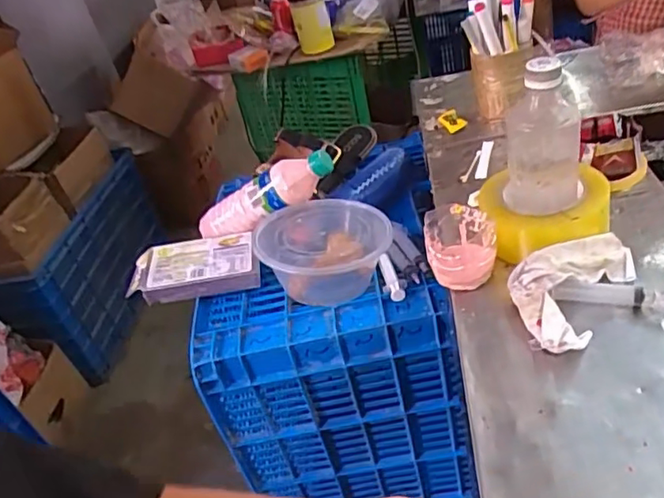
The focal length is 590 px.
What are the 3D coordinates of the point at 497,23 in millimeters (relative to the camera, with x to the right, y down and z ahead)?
(212, -288, 738)

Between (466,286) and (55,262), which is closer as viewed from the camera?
(466,286)

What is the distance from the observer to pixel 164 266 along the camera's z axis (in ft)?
2.66

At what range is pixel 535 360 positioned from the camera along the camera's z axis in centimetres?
45.4

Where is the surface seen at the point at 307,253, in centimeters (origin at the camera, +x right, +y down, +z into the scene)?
(-2.9, 0.5, 71.1)

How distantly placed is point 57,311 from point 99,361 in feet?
0.88

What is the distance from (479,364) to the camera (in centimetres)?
47.1

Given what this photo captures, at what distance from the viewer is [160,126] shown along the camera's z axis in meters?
2.70

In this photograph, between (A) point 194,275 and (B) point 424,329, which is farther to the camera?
(A) point 194,275

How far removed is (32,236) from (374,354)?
1152 mm

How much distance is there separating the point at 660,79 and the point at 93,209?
5.088 ft

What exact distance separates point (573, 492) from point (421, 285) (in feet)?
1.21

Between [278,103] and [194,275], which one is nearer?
[194,275]

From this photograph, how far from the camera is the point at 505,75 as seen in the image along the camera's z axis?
0.76 metres

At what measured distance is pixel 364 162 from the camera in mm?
917

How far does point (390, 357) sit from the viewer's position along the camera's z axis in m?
0.72

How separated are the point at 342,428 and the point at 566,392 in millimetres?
428

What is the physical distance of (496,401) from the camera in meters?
0.44

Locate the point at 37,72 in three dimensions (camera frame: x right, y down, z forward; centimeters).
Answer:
(-111.7, -67.3, 234.1)

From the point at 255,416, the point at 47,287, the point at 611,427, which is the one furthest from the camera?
the point at 47,287

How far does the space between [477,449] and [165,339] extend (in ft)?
4.81

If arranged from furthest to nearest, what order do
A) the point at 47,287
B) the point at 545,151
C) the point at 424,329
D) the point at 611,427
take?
1. the point at 47,287
2. the point at 424,329
3. the point at 545,151
4. the point at 611,427

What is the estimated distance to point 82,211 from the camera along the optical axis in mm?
1774
